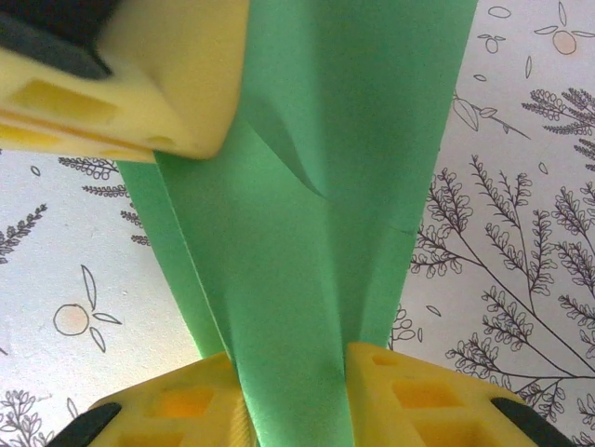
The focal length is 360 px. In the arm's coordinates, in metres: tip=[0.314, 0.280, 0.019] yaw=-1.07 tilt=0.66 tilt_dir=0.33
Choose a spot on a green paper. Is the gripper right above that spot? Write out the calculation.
Green paper: at (294, 225)
Going straight down, the gripper lands at: (304, 361)
Error right in the picture ≈ -0.006 m
Error up in the picture ≈ 0.032 m
Picture right, in the arm's axes = (cos(yaw), sin(yaw)) = (cos(-1.07), sin(-1.07)) = (0.480, -0.877)
Picture up, in the arm's axes = (-sin(yaw), cos(yaw)) = (0.877, 0.480)
Move = error right × picture right + error up × picture up = -0.006 × (0.480, -0.877) + 0.032 × (0.877, 0.480) = (0.025, 0.021) m
Target = tip + move = (0.314, 0.280) + (0.025, 0.021) = (0.339, 0.301) m
Distance to move = √(0.025² + 0.021²) = 0.033 m
Lined up (within 0.02 m)? 0.033 ≥ 0.02, so no
